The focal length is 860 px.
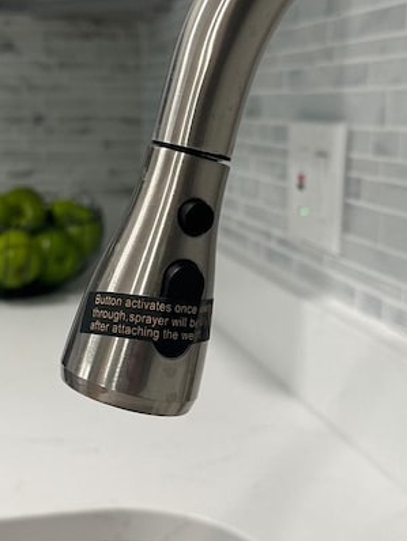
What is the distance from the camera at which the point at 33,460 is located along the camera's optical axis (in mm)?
680

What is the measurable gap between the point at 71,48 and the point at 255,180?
2.00 feet

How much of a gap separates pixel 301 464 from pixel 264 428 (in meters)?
0.08

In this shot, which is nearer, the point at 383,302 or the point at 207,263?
the point at 207,263

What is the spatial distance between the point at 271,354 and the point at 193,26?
0.63 meters

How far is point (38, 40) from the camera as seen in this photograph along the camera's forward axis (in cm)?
146

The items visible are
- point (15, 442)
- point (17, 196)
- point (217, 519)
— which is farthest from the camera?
point (17, 196)

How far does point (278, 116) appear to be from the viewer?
0.94 m

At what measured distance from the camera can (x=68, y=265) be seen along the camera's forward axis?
1198 mm

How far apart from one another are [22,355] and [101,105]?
26.3 inches

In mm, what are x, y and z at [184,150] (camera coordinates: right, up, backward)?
(-7, 43, -306)

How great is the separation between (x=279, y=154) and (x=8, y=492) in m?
0.49

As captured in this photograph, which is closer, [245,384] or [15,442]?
[15,442]

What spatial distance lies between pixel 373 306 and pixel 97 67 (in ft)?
2.98

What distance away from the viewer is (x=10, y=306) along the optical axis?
1177 millimetres

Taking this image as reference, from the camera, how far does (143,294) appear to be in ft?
1.00

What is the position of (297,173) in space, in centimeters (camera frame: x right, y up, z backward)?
(9, 10, -88)

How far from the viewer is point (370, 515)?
608mm

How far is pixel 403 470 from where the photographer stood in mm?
649

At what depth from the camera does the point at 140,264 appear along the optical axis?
0.30 meters

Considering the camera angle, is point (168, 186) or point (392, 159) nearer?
point (168, 186)

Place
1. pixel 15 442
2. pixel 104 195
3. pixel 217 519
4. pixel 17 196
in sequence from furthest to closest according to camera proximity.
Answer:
pixel 104 195 → pixel 17 196 → pixel 15 442 → pixel 217 519

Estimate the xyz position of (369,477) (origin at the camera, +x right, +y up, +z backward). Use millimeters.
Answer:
(127, -159, -670)
